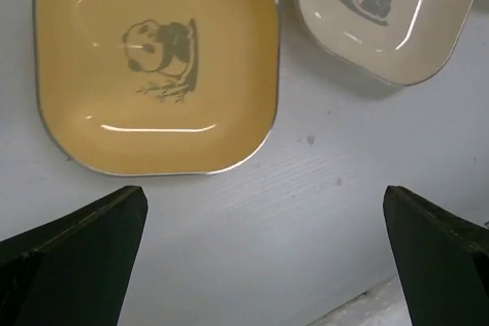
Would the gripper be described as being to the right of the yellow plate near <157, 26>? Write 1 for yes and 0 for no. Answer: 1
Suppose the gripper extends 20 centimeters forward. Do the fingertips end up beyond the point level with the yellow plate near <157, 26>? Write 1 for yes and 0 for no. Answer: 1
